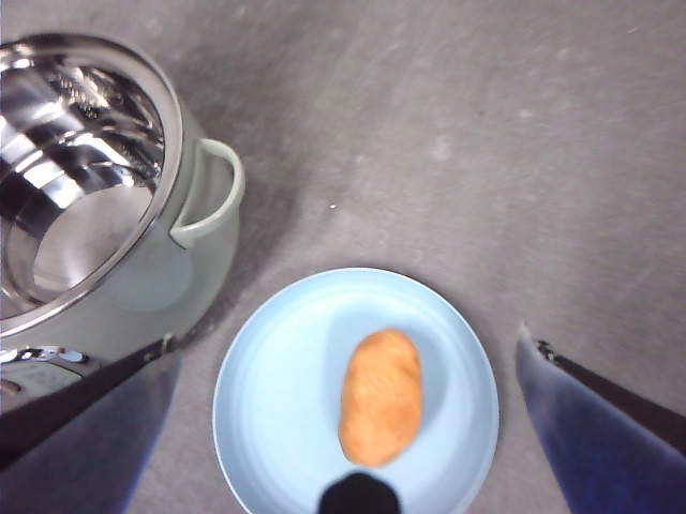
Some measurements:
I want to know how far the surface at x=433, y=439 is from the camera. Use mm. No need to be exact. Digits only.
347
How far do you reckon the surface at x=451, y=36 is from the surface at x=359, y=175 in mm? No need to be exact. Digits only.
189
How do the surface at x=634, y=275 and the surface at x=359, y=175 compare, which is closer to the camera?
surface at x=634, y=275
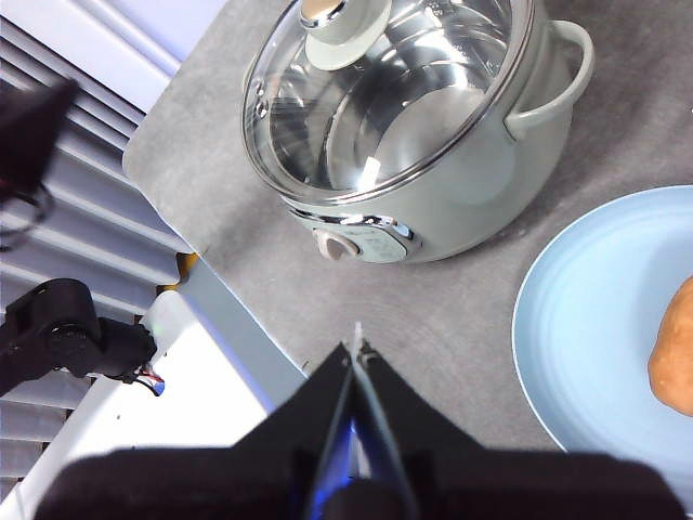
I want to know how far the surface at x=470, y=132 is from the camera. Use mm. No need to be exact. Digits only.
294
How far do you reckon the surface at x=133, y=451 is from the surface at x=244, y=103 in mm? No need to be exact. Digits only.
412
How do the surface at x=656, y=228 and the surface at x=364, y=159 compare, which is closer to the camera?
surface at x=656, y=228
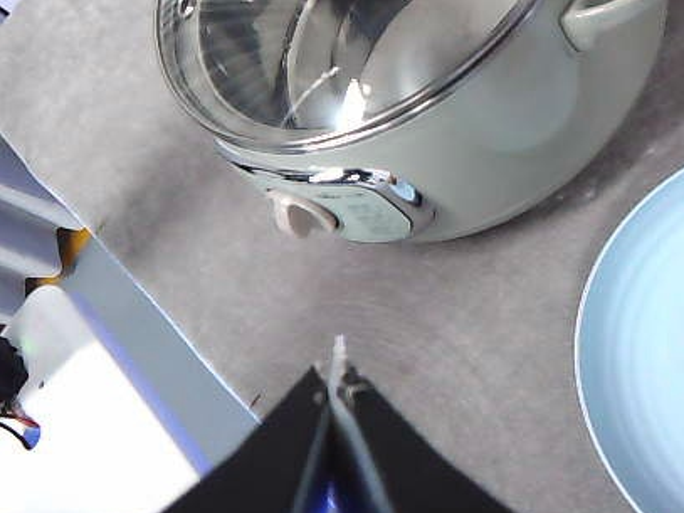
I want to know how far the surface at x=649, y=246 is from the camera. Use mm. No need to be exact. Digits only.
355
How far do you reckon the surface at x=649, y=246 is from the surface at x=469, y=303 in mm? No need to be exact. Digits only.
100
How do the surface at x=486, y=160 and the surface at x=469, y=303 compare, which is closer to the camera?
surface at x=486, y=160
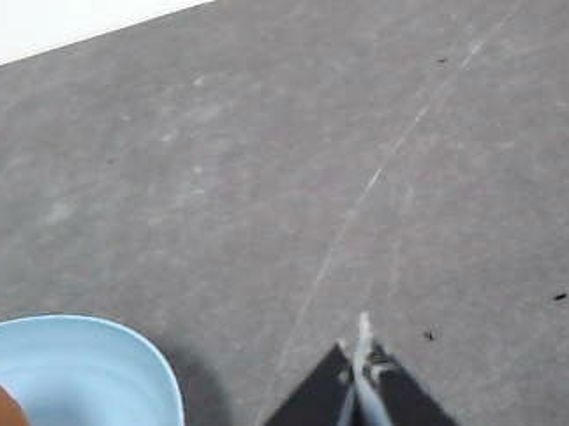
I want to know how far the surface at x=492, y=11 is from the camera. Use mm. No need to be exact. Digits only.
548
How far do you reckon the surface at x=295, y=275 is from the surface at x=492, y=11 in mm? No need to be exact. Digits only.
285
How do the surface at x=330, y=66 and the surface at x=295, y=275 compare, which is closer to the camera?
surface at x=295, y=275
